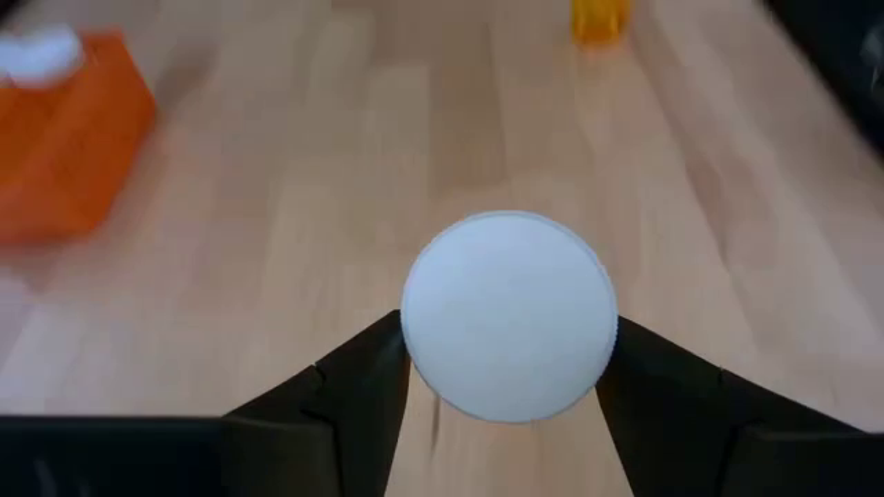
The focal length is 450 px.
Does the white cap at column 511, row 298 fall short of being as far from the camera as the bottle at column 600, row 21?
yes
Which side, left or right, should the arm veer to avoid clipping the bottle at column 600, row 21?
left
